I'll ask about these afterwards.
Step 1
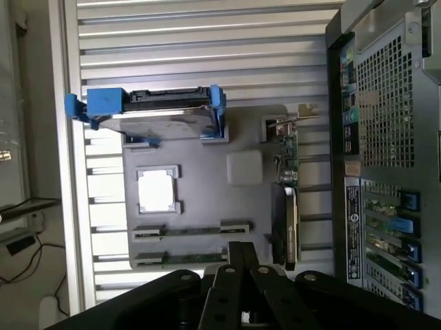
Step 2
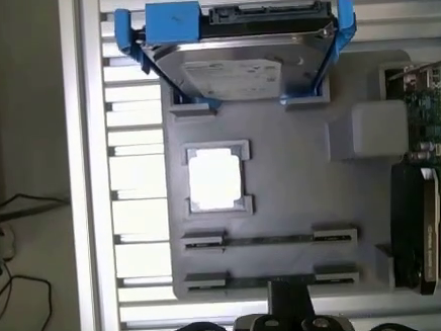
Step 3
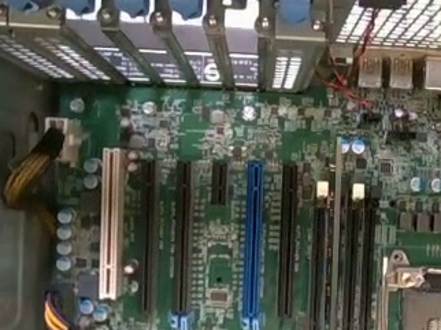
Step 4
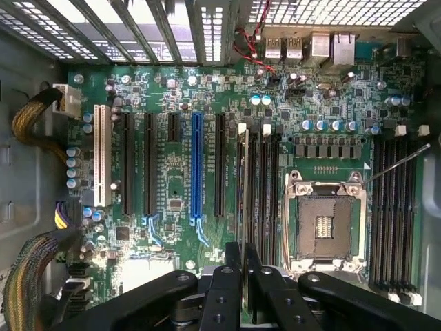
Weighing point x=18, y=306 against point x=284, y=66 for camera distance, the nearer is point x=18, y=306.
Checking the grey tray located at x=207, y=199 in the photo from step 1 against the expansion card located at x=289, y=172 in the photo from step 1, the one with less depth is the expansion card.
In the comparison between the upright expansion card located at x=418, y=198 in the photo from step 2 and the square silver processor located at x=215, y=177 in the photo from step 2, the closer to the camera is the upright expansion card.
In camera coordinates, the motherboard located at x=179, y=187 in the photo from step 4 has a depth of 24.4 centimetres.
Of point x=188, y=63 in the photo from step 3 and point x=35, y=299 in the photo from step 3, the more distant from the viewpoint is point x=35, y=299 in the photo from step 3.
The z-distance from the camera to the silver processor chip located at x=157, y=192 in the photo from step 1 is 34.2 centimetres.
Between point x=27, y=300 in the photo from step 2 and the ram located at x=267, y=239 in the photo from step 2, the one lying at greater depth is point x=27, y=300 in the photo from step 2.
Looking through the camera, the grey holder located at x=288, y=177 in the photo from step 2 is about 34.1 centimetres away.
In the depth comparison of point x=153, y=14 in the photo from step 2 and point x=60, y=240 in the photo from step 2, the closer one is point x=153, y=14 in the photo from step 2.
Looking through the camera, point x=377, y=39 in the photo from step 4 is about 22.2 centimetres away.
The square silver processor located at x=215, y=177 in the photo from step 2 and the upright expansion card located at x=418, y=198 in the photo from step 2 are 15.8 centimetres apart.
